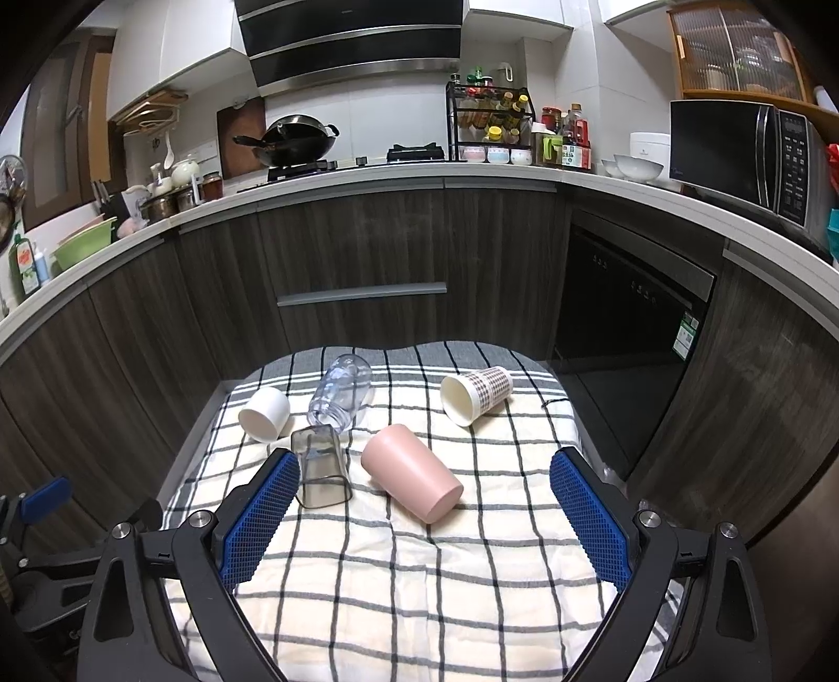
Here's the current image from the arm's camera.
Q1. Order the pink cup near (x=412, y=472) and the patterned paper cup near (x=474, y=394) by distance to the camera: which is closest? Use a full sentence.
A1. In the comparison between the pink cup near (x=412, y=472) and the patterned paper cup near (x=474, y=394), the closer to the camera is the pink cup.

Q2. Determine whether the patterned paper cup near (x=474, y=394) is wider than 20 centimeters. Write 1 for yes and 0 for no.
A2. 0

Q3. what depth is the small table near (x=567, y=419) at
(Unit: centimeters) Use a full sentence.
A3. From where the picture was taken, the small table near (x=567, y=419) is about 45 centimeters away.

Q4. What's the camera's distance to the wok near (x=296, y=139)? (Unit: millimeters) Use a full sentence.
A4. In camera coordinates, the wok near (x=296, y=139) has a depth of 867 millimeters.

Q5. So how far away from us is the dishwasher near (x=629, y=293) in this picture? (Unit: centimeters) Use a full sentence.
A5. Along the camera's viewing axis, the dishwasher near (x=629, y=293) is 64 centimeters out.

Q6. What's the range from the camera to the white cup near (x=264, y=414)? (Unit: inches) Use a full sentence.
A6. The depth of the white cup near (x=264, y=414) is 16 inches.

